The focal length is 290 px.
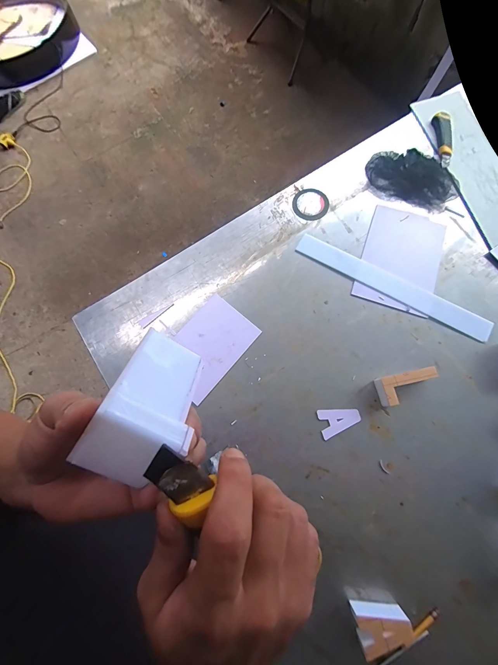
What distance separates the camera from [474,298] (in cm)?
65.7

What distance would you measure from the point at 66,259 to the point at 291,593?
6.280ft

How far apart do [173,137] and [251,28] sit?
3.276ft

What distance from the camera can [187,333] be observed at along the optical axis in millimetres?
653

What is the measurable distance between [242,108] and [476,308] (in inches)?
77.12

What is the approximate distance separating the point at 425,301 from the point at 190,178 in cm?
155.3

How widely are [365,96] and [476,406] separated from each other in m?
1.907

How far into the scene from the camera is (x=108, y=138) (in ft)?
6.233

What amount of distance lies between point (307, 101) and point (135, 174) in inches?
45.88

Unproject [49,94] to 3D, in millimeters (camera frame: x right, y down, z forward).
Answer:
(-1395, -1661, 2041)

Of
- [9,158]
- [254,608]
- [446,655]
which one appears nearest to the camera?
[254,608]

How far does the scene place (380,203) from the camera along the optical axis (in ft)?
2.405

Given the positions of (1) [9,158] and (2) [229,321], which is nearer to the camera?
(2) [229,321]

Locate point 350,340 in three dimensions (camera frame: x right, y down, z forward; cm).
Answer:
(22.2, 1.7, 64.2)

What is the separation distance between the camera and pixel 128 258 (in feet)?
5.497

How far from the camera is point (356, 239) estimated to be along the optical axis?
0.707m

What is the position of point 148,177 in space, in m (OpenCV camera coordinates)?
(-0.601, -0.925, 1.742)

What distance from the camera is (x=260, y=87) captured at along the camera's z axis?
6.338 feet

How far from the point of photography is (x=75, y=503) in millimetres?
190

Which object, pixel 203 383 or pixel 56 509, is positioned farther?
pixel 203 383

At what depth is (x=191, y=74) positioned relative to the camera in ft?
6.579

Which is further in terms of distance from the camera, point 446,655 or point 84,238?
point 84,238

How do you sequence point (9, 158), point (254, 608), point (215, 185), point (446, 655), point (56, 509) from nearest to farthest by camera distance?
point (254, 608)
point (56, 509)
point (446, 655)
point (215, 185)
point (9, 158)
